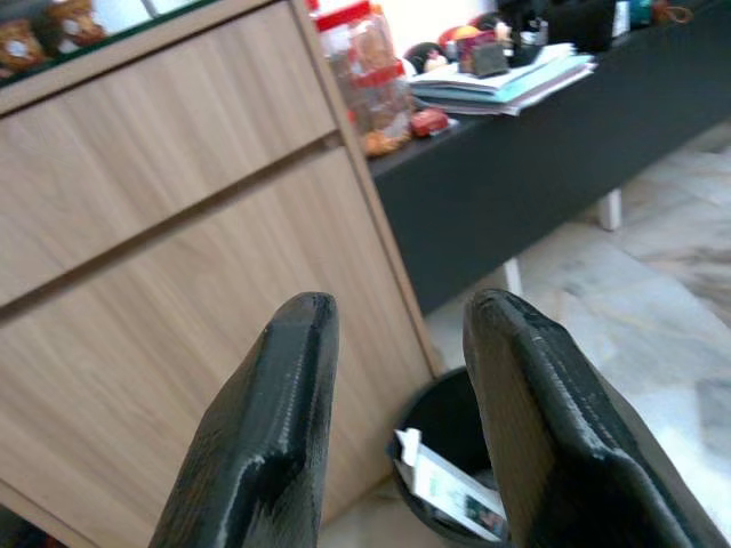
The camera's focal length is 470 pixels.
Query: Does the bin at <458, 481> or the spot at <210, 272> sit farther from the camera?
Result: the bin at <458, 481>
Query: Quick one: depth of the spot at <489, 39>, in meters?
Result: 0.888 meters
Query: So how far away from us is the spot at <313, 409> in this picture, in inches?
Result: 2.5 inches
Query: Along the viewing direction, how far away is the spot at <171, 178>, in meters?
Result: 0.497 meters
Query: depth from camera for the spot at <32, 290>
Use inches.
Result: 18.7 inches
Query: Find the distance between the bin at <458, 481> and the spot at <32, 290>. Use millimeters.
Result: 601 millimeters
